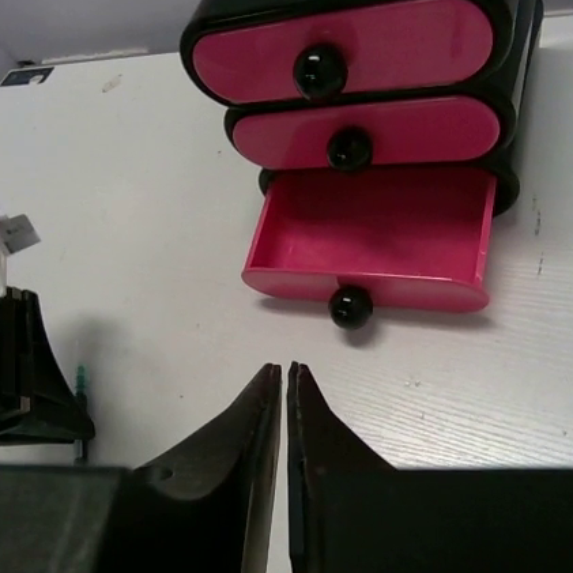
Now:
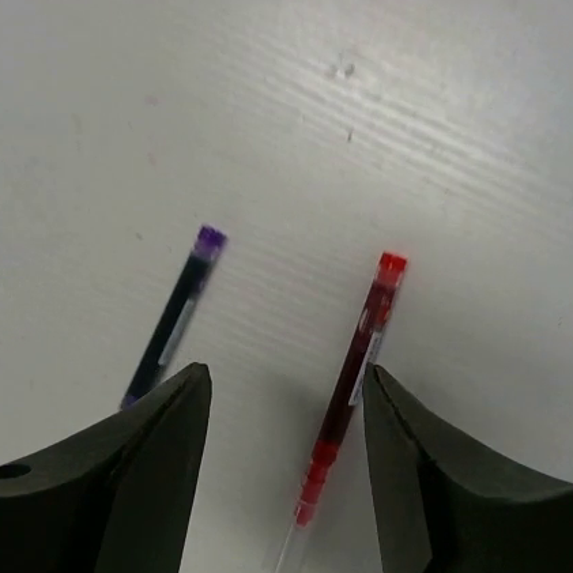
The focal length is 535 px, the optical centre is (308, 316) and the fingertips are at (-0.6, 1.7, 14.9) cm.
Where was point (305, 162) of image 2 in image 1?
[399, 432]
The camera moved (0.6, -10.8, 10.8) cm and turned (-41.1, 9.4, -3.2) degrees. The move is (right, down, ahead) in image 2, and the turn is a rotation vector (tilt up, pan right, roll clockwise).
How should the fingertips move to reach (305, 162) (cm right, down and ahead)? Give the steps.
Match in image 1: (399, 432)
Lens distortion: small
Corrected for the turn = (399, 432) rotated by (41.1, -9.4, 3.2) degrees = (316, 25)
Disparity in y = 25 − 162 = -137 px
Pixels from centre = 25 − 316 = -291 px
Depth = (focal length × move down − pixels from centre × move ahead) ÷ disparity = (535 × (-10.8) − (-291) × 10.8) ÷ (-137) = (-5778 − (-3142.8)) ÷ (-137) = -2635.2 ÷ (-137) = 19.2 cm
Right of the camera = (x − centre x) × depth ÷ focal length = (305 − 308) × 19.2 ÷ 535 = -0.1 cm
Down from the camera = (y − centre y) × depth ÷ focal length = (162 − 316) × 19.2 ÷ 535 = -5.5 cm
Offset = (right, down, depth) − fingertips = (-0.1, -5.5, 19.2) − (-0.6, 1.7, 14.9) = (0.5, -7.2, 4.3) cm
Would closing now pinch that exact spot? no
